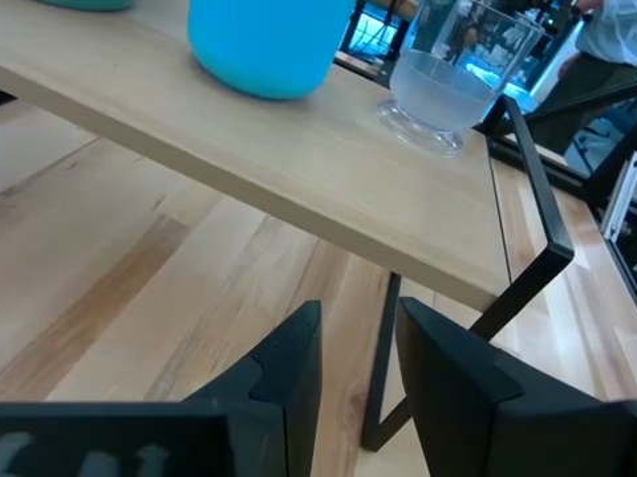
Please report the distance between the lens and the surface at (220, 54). ~22.7 cm
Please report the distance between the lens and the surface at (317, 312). ~9.6 cm
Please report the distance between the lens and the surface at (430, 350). ~8.1 cm
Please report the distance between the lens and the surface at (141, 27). ~26.0 cm
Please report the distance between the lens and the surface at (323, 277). ~37.5 cm
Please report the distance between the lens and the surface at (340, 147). ~23.3 cm
